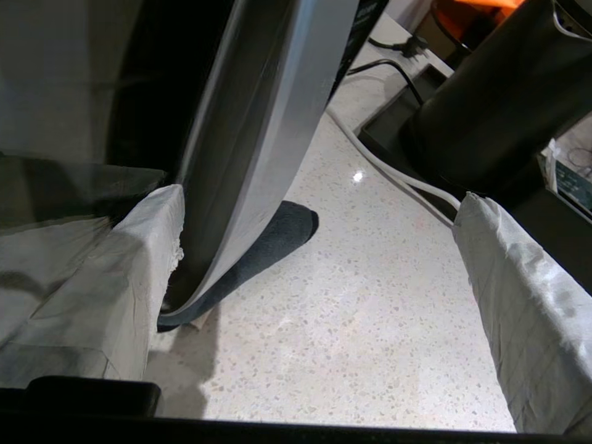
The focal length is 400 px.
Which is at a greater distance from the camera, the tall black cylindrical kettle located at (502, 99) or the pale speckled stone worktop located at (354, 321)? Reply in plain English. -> I'd go with the tall black cylindrical kettle.
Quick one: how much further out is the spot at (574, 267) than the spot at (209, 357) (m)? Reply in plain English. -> 0.145 m more distance.
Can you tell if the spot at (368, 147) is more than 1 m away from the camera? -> no
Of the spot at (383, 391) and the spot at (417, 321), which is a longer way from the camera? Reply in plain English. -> That would be the spot at (417, 321).
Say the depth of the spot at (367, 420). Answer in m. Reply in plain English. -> About 0.279 m.
